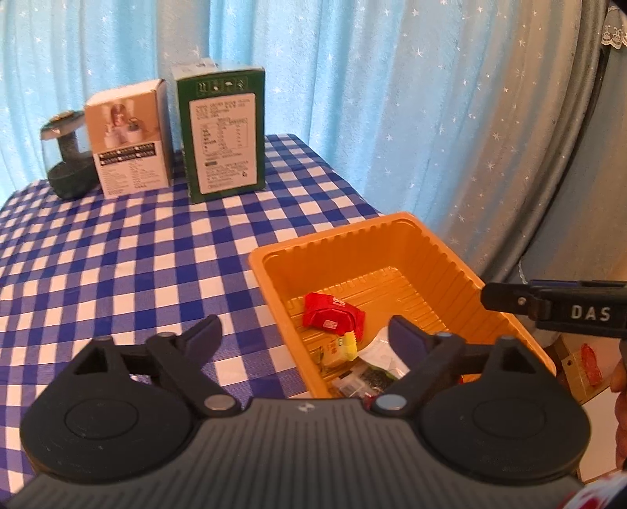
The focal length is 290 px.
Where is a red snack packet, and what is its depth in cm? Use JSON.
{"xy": [329, 313], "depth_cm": 28.6}
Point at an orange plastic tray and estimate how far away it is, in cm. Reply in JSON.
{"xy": [386, 266], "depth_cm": 37.1}
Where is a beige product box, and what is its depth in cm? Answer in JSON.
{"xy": [127, 121], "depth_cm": 38.3}
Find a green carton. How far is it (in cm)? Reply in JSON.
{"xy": [218, 98], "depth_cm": 35.5}
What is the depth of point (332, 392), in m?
0.240
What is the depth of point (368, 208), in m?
0.463
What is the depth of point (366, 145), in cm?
79.6
